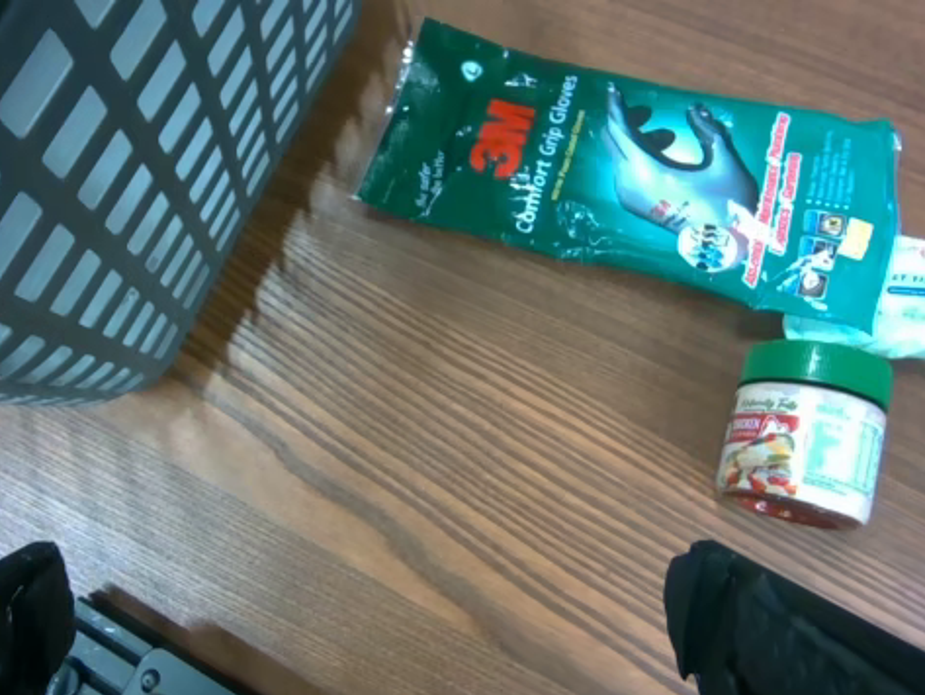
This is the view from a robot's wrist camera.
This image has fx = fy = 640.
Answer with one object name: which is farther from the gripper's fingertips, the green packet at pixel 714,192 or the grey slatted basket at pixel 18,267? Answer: The green packet.
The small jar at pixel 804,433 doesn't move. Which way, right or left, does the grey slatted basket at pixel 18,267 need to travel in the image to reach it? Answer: Right.
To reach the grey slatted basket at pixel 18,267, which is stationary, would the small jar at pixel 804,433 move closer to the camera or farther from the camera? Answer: Closer.
